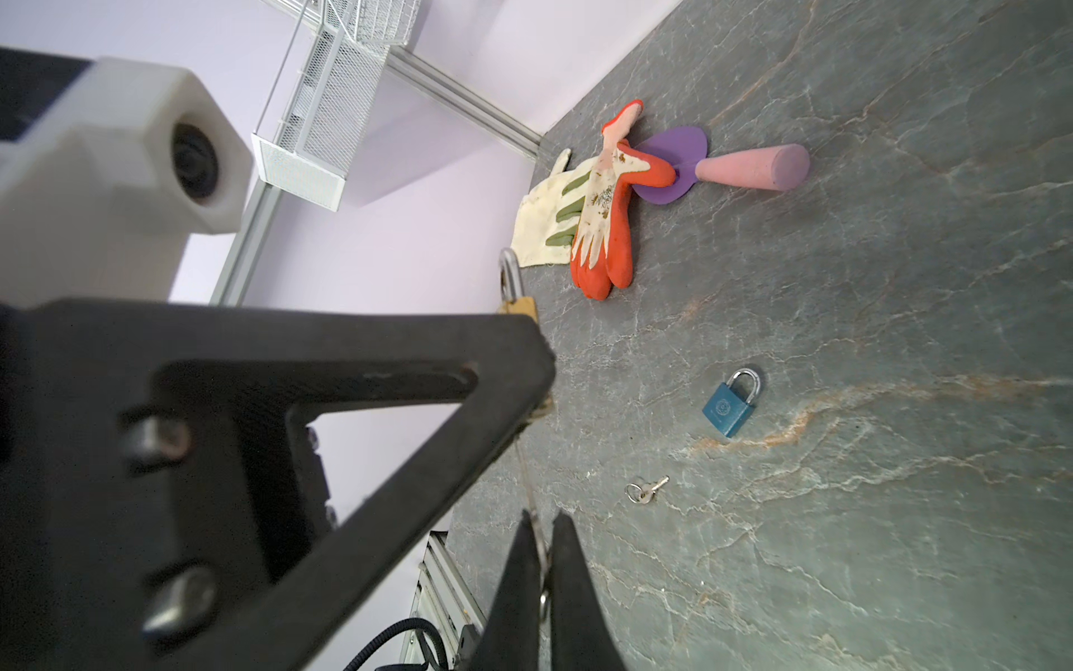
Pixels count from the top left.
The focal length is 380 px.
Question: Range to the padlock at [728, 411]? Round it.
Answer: 25 cm

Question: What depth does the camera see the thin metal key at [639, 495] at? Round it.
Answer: 30 cm

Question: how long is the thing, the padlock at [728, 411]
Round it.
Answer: 4 cm

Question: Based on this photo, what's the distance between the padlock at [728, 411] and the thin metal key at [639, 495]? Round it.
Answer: 10 cm

